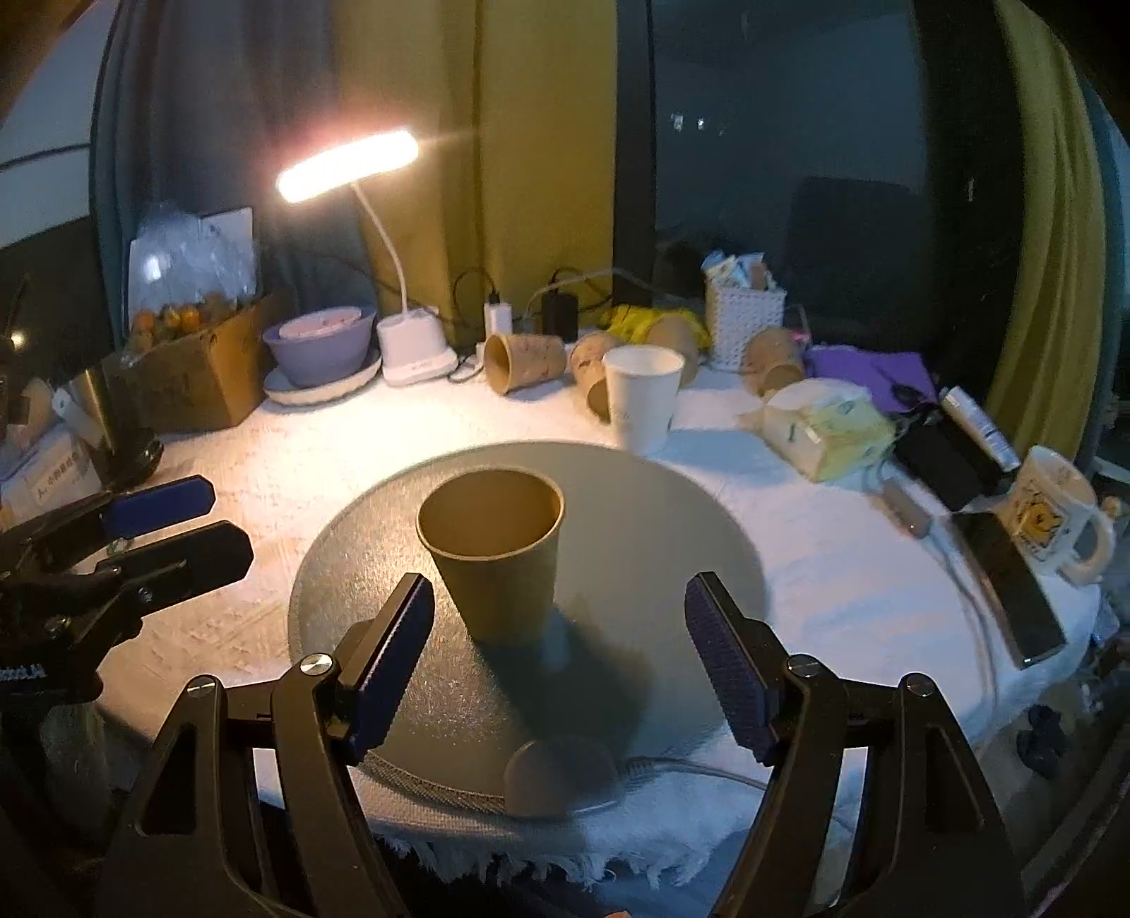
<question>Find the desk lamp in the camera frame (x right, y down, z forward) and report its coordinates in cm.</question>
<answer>[-19.6, -15.8, 55.1]</answer>
